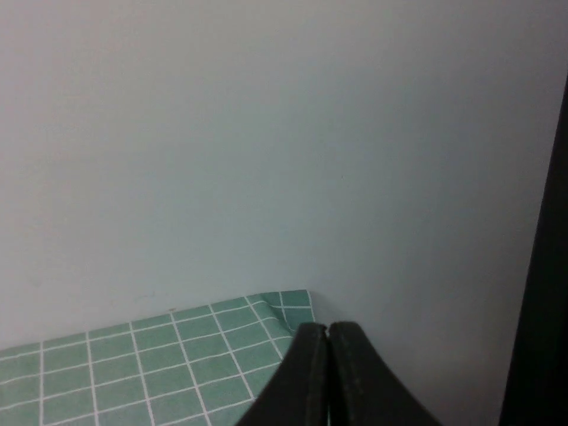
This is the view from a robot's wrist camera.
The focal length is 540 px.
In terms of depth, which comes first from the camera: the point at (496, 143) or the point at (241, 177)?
point at (241, 177)
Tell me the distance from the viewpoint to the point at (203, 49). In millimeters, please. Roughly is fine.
544
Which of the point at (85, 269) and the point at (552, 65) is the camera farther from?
point at (552, 65)
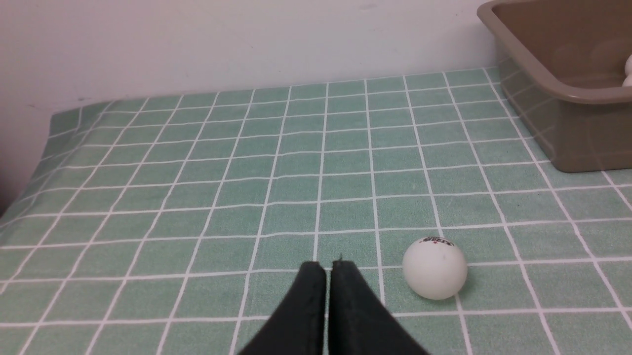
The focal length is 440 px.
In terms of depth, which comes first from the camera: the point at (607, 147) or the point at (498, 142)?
point at (607, 147)
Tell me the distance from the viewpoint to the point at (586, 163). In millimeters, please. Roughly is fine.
363
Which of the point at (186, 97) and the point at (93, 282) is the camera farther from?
point at (186, 97)
